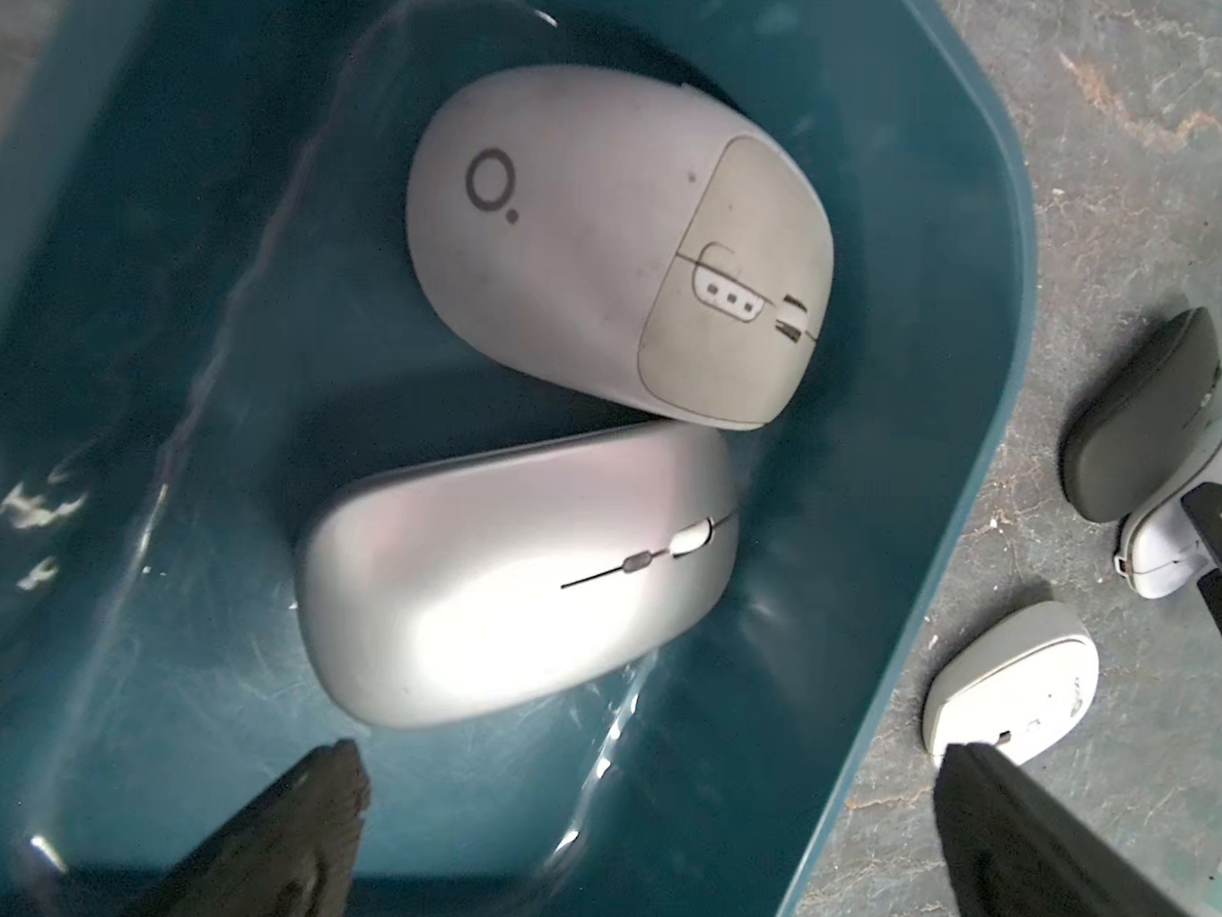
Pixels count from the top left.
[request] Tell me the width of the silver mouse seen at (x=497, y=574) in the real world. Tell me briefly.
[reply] 5.5 centimeters wide.
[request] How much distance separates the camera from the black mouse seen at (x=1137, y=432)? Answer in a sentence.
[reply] The depth is 26.3 centimeters.
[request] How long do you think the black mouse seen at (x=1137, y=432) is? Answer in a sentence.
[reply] My estimate is 10.1 centimeters.
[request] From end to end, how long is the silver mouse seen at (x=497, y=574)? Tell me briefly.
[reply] Around 10.7 centimeters long.
